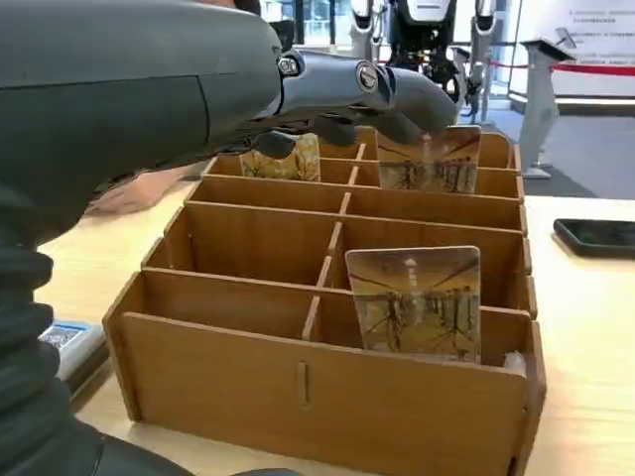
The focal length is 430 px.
is there a card here Yep
